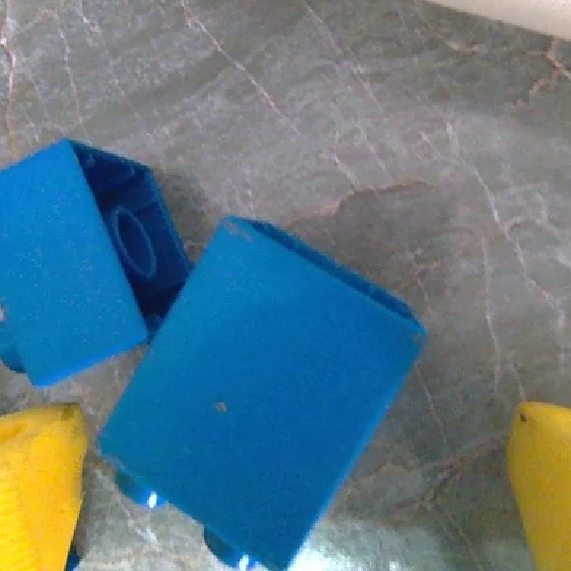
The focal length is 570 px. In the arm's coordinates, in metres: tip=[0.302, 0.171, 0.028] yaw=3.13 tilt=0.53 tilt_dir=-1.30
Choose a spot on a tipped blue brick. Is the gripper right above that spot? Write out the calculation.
Tipped blue brick: pixel (261, 402)
Where the gripper would land: (298, 430)
Gap right in the picture ≈ -0.002 m
Gap up in the picture ≈ 0.010 m
Picture right, in the arm's axes = (cos(yaw), sin(yaw)) = (cos(3.13), sin(3.13)) = (-1.000, 0.012)
Picture up, in the arm's axes = (-sin(yaw), cos(yaw)) = (-0.012, -1.000)
Move = gap right * picture right + gap up * picture up = -0.002 * (-1.000, 0.012) + 0.010 * (-0.012, -1.000) = (0.002, -0.010) m
Goal = tip + move = (0.302, 0.171) + (0.002, -0.010) = (0.304, 0.161) m
Length of the move = sqrt(0.002^2 + (-0.010)^2) = 0.010 m
Lined up (within 0.02 m)? 0.010 < 0.02, so yes
